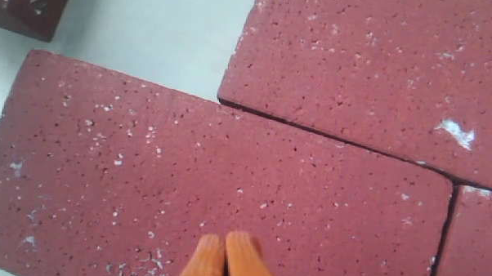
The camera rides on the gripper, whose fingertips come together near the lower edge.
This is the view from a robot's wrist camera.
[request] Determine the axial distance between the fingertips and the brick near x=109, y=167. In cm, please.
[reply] Looks like 9.6 cm.
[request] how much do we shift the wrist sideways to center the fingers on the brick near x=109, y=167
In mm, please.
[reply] For the brick near x=109, y=167: 61 mm to the left.
